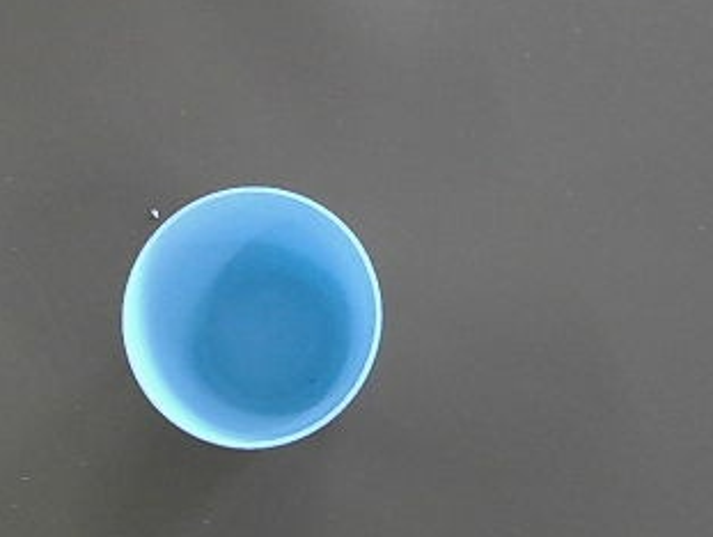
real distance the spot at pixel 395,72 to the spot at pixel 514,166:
57mm
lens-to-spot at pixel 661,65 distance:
408mm
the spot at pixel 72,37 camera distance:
407mm
